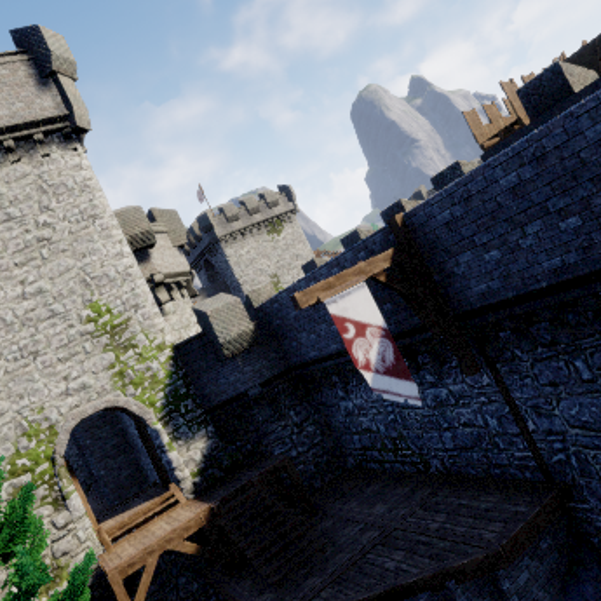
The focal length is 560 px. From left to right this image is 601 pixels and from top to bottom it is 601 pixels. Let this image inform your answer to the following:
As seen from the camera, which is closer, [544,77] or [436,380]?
[544,77]

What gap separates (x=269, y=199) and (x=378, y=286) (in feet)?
153

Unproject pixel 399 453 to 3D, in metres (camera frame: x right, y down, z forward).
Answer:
(3.17, 4.79, 17.82)

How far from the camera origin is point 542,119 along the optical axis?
504 inches

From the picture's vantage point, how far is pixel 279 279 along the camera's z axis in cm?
5912

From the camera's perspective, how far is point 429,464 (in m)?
16.7

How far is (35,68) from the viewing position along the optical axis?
66.5ft

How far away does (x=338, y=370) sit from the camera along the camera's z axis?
18.6 m

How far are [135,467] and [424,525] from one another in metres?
16.6

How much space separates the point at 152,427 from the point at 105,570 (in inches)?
180

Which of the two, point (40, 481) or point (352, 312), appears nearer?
point (352, 312)

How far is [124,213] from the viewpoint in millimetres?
24557

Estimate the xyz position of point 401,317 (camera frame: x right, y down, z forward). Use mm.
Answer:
(2603, 408, 14182)

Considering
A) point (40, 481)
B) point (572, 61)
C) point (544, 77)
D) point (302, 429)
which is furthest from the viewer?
point (572, 61)

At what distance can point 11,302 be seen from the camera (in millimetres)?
18667

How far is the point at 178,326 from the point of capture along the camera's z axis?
25.8 meters

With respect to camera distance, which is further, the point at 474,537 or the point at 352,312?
the point at 474,537

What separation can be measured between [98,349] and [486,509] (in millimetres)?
13300

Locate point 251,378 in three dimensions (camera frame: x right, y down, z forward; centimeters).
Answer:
(-170, 274, 2013)

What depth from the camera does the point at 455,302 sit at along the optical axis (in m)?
12.4

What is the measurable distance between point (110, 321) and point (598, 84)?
16.3 m

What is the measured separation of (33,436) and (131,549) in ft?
15.6

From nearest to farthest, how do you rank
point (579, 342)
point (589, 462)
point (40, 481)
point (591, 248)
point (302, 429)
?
1. point (591, 248)
2. point (579, 342)
3. point (589, 462)
4. point (40, 481)
5. point (302, 429)
